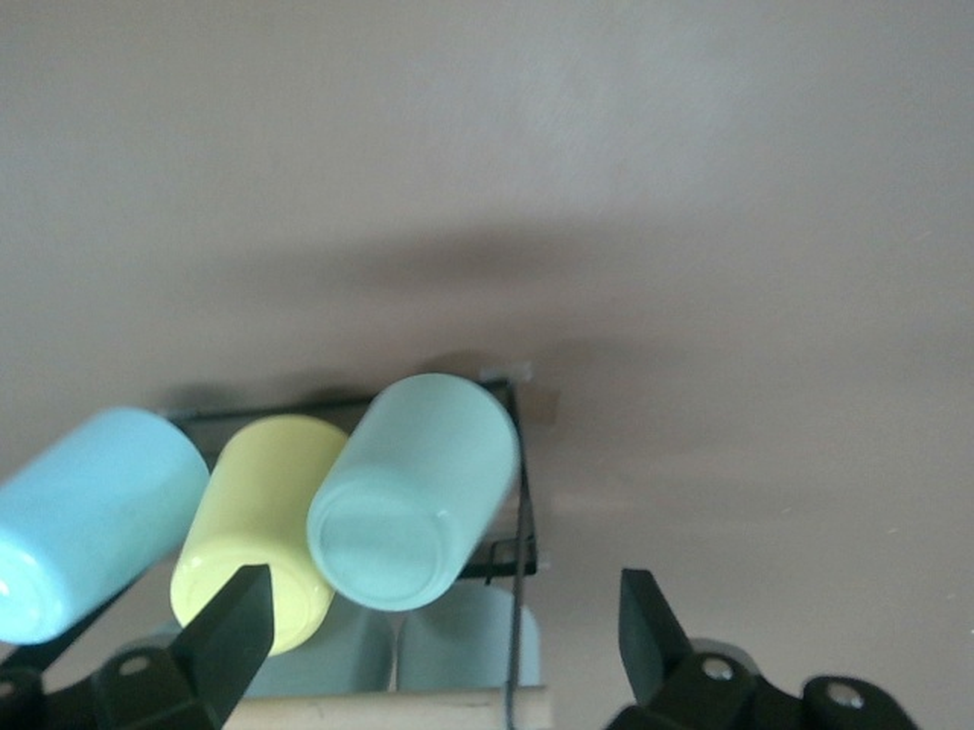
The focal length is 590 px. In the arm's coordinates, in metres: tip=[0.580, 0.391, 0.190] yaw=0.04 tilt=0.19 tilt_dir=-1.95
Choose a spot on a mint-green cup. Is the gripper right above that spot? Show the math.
Mint-green cup: pixel (411, 490)
Spot straight below the gripper: (472, 482)
Gap right in the picture ≈ -0.019 m
Gap up in the picture ≈ 0.007 m
Picture right, in the arm's axes = (cos(yaw), sin(yaw)) = (cos(0.04), sin(0.04)) = (0.999, 0.040)
Picture up, in the arm's axes = (-sin(yaw), cos(yaw)) = (-0.040, 0.999)
Move = gap right × picture right + gap up × picture up = -0.019 × (0.999, 0.040) + 0.007 × (-0.040, 0.999) = (-0.019, 0.006) m
New position = tip + move = (0.580, 0.391) + (-0.019, 0.006) = (0.561, 0.397) m
Length of the move = √((-0.019)² + 0.006²) = 0.01992 m
Lined up (within 0.02 m)? 0.01992 < 0.02, so yes
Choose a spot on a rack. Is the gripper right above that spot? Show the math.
Rack: pixel (525, 517)
Spot straight below the gripper: (472, 482)
Gap right in the picture ≈ 0.019 m
Gap up in the picture ≈ -0.089 m
Picture right, in the arm's axes = (cos(yaw), sin(yaw)) = (cos(0.04), sin(0.04)) = (0.999, 0.040)
Picture up, in the arm's axes = (-sin(yaw), cos(yaw)) = (-0.040, 0.999)
Move = gap right × picture right + gap up × picture up = 0.019 × (0.999, 0.040) + (-0.089) × (-0.040, 0.999) = (0.023, -0.088) m
New position = tip + move = (0.580, 0.391) + (0.023, -0.088) = (0.603, 0.303) m
Length of the move = √(0.023² + (-0.088)²) = 0.091 m
Lined up (within 0.02 m)? 0.091 ≥ 0.02, so no
